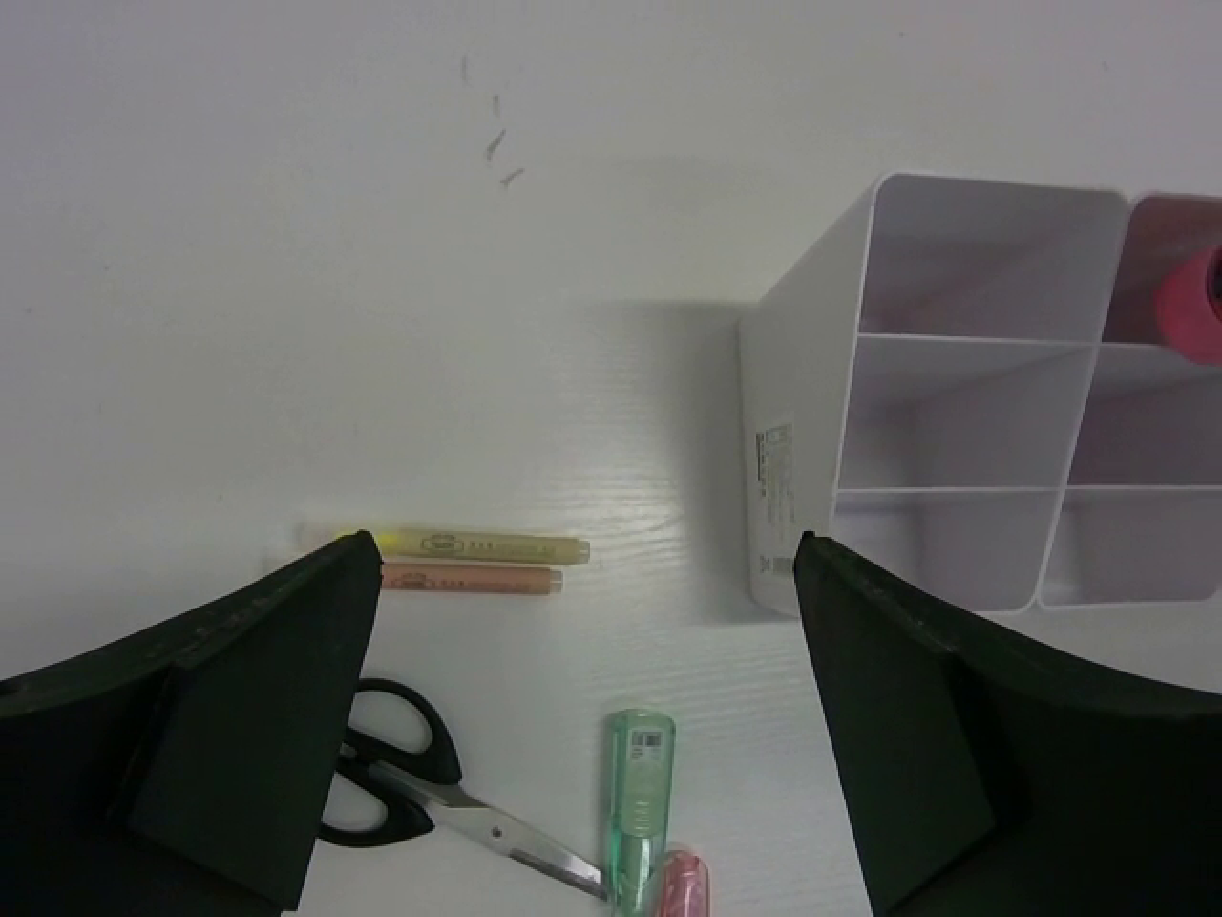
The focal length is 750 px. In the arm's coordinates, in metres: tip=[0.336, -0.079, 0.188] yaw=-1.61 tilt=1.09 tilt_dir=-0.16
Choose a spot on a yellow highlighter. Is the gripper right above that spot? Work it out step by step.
Yellow highlighter: at (396, 543)
Where the gripper would land: (512, 585)
Error right in the image ≈ -0.049 m
Error up in the image ≈ 0.016 m
Image right, in the arm's axes = (cos(yaw), sin(yaw)) = (cos(-1.61), sin(-1.61)) = (-0.039, -0.999)
Image up, in the arm's axes = (-sin(yaw), cos(yaw)) = (0.999, -0.039)
Move = error right · image right + error up · image up = -0.049 · (-0.039, -0.999) + 0.016 · (0.999, -0.039) = (0.018, 0.048) m
New position = tip + move = (0.336, -0.079) + (0.018, 0.048) = (0.354, -0.031) m
Length of the move = √(0.018² + 0.048²) = 0.051 m
Lined up (within 0.02 m)? 0.051 ≥ 0.02, so no
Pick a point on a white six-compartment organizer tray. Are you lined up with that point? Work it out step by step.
White six-compartment organizer tray: at (969, 409)
Where the gripper would land: (512, 585)
Error right in the image ≈ 0.195 m
Error up in the image ≈ 0.074 m
Image right, in the arm's axes = (cos(yaw), sin(yaw)) = (cos(-1.61), sin(-1.61)) = (-0.039, -0.999)
Image up, in the arm's axes = (-sin(yaw), cos(yaw)) = (0.999, -0.039)
Move = error right · image right + error up · image up = 0.195 · (-0.039, -0.999) + 0.074 · (0.999, -0.039) = (0.066, -0.198) m
New position = tip + move = (0.336, -0.079) + (0.066, -0.198) = (0.402, -0.277) m
Length of the move = √(0.066² + (-0.198)²) = 0.209 m
Lined up (within 0.02 m)? 0.209 ≥ 0.02, so no
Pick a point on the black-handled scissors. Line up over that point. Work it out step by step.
Black-handled scissors: at (417, 784)
Where the gripper would land: (512, 585)
Error right in the image ≈ -0.037 m
Error up in the image ≈ -0.080 m
Image right, in the arm's axes = (cos(yaw), sin(yaw)) = (cos(-1.61), sin(-1.61)) = (-0.039, -0.999)
Image up, in the arm's axes = (-sin(yaw), cos(yaw)) = (0.999, -0.039)
Move = error right · image right + error up · image up = -0.037 · (-0.039, -0.999) + (-0.080) · (0.999, -0.039) = (-0.078, 0.040) m
New position = tip + move = (0.336, -0.079) + (-0.078, 0.040) = (0.258, -0.039) m
Length of the move = √((-0.078)² + 0.040²) = 0.088 m
Already lined up (within 0.02 m)? 0.088 ≥ 0.02, so no
